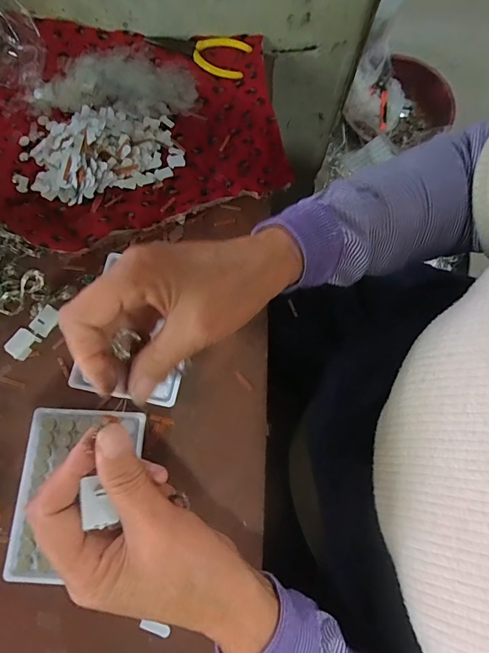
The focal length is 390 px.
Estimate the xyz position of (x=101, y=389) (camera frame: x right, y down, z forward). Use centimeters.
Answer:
(-8.1, 3.6, 21.8)

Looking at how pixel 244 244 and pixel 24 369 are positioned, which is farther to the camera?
pixel 24 369

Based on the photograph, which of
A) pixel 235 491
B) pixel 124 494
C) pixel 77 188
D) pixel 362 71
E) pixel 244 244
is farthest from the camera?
pixel 362 71

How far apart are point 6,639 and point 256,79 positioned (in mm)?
575

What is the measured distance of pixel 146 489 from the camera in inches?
8.26

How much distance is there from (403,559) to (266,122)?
0.420 m

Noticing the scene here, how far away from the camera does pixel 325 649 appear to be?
230mm

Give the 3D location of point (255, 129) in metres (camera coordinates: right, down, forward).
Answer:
(0.012, -0.213, 0.418)

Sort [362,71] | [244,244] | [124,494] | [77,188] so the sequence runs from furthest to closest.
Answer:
[362,71] > [77,188] > [244,244] > [124,494]

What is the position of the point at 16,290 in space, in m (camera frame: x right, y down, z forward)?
(-0.215, -0.034, 0.365)

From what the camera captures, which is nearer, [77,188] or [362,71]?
[77,188]

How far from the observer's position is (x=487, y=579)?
0.633ft

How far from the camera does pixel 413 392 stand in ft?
0.852

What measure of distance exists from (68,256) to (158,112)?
189 mm

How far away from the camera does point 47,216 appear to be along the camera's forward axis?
37.6 centimetres

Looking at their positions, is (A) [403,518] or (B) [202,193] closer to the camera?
(A) [403,518]

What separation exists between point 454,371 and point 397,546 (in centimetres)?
11.8

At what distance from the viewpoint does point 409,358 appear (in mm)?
278

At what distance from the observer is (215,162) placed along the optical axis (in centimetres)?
40.5

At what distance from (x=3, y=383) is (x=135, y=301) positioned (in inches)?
8.72

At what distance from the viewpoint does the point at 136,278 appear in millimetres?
203

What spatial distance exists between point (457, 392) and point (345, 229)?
123mm

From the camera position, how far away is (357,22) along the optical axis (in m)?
0.439
